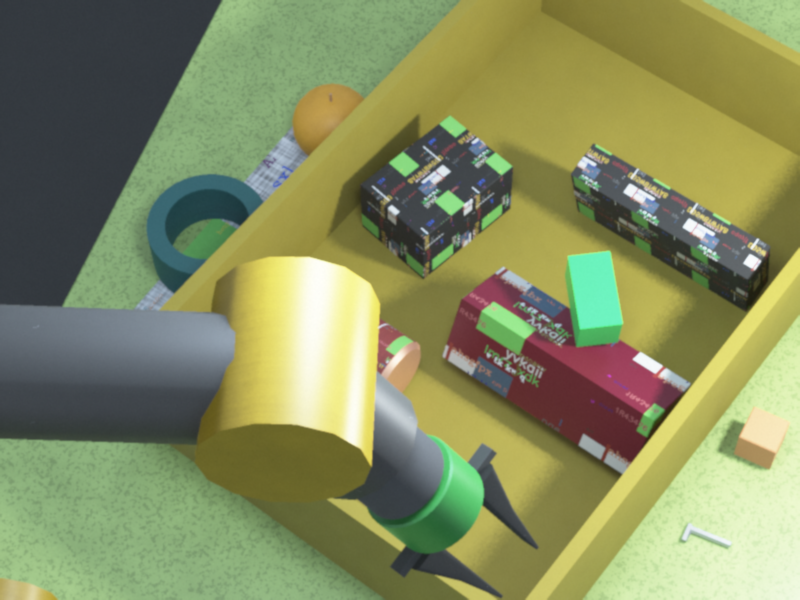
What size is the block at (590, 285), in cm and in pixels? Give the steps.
Actual size ≈ 7.5 cm
Edge pixels: (586, 254), (600, 343)
Apparent size = √((600 − 586)² + (343 − 254)²) = 90 px
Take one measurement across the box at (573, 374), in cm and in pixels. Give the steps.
Actual size ≈ 19.7 cm
Edge pixels: (460, 301), (657, 429)
Apparent size = √((657 − 460)² + (429 − 301)²) = 235 px
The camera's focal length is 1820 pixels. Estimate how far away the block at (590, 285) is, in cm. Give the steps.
Distance = focal length × actual size ÷ apparent size = 1820 × 7.5 ÷ 90 = 151.7 cm
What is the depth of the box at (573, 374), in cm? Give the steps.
Distance = focal length × actual size ÷ apparent size = 1820 × 19.7 ÷ 235 = 152.6 cm
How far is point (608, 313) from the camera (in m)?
1.484
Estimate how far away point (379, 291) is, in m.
1.640
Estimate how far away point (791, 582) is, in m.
1.489
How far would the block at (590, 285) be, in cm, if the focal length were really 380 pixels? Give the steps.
Distance = focal length × actual size ÷ apparent size = 380 × 7.5 ÷ 90 = 31.7 cm
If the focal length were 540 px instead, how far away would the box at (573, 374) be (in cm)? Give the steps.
Distance = focal length × actual size ÷ apparent size = 540 × 19.7 ÷ 235 = 45.3 cm
